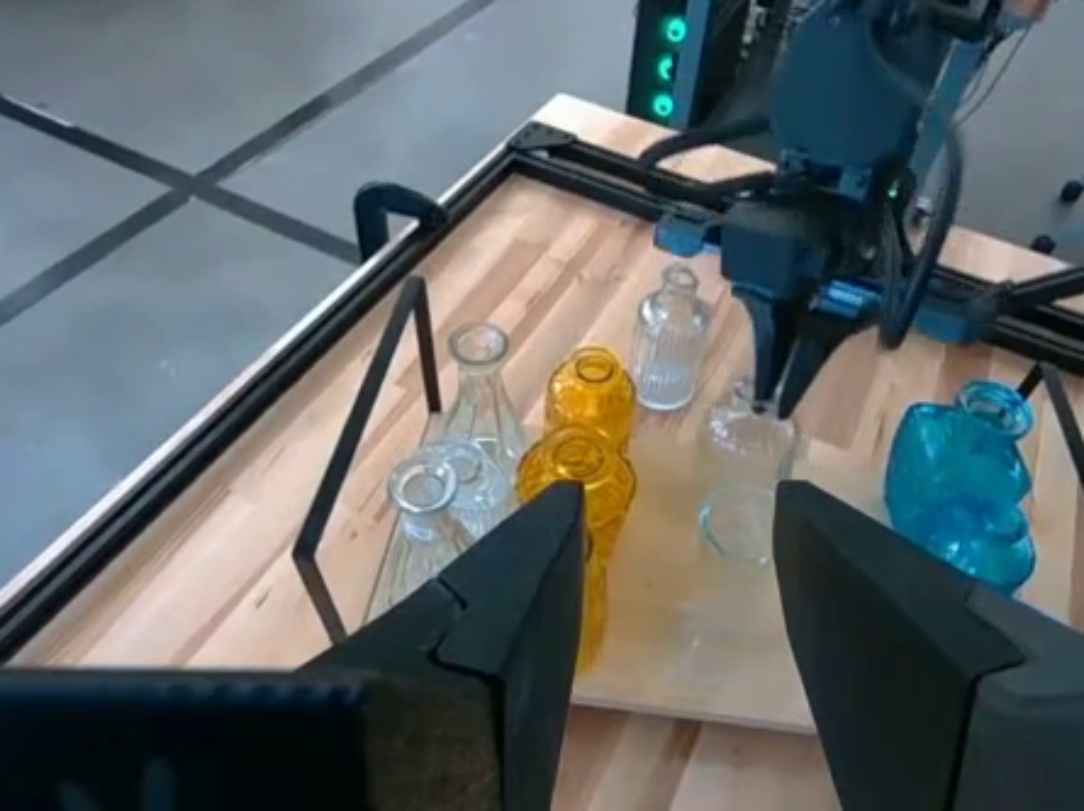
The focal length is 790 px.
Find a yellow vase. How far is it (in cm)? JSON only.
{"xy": [590, 398], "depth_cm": 50.9}
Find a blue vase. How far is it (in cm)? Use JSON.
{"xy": [958, 473], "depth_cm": 49.5}
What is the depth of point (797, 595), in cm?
9.5
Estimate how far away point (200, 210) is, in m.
2.107
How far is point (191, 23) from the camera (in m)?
2.763
